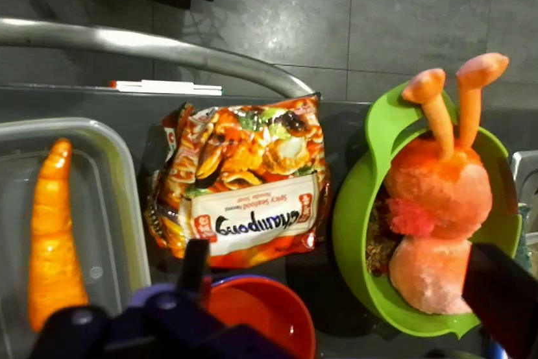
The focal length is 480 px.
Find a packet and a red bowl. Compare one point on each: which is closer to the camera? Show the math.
Packet: at (239, 191), depth: about 36.9 cm
Red bowl: at (250, 300), depth: about 40.8 cm
Depths: 36.9 < 40.8
Closer to the camera: packet
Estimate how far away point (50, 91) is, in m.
0.339
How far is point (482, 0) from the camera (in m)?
1.712
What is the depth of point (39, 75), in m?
1.120
